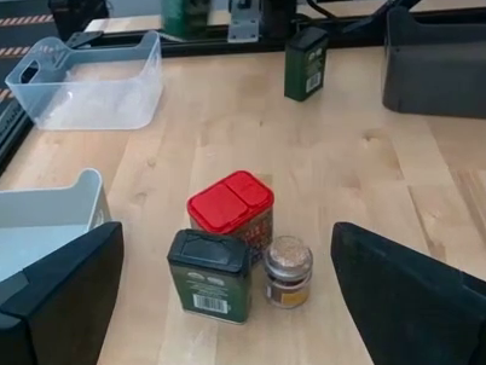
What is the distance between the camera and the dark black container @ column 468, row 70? approximately 0.428 metres
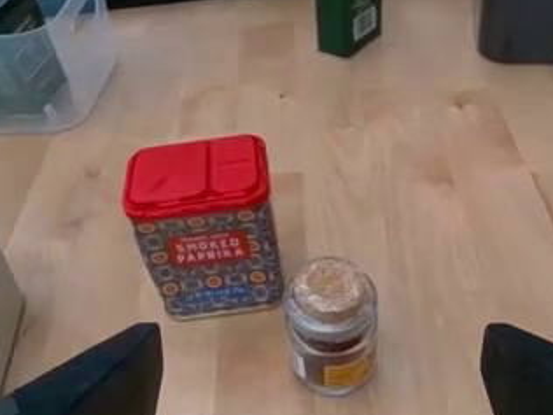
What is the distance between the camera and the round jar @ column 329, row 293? approximately 0.228 metres
